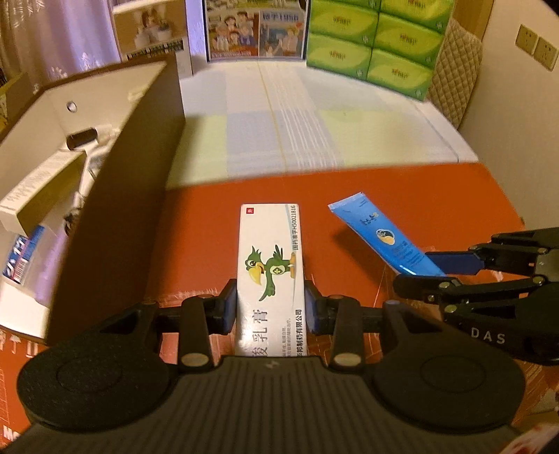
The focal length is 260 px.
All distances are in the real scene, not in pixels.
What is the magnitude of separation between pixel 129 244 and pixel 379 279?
0.758 feet

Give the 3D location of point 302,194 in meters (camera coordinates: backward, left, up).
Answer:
(-0.292, -0.034, 0.031)

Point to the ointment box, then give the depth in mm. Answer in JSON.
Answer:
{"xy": [270, 265], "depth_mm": 145}

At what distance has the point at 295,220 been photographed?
0.527 ft

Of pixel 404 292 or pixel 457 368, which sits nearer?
pixel 457 368

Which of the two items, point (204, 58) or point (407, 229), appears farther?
point (204, 58)

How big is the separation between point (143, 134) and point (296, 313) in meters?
0.203

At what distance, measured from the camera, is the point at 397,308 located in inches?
3.36

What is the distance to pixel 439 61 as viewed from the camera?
558 millimetres

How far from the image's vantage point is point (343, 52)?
435 mm

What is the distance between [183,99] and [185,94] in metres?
0.017

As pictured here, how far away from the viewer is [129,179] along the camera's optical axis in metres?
0.191

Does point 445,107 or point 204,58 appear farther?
point 445,107

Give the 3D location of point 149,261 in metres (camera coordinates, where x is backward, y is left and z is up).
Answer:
(-0.236, 0.122, -0.039)

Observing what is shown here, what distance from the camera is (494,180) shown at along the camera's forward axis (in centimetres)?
33.2

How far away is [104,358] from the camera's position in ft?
0.174

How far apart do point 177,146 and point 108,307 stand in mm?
247

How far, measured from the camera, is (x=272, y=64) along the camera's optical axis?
496 mm
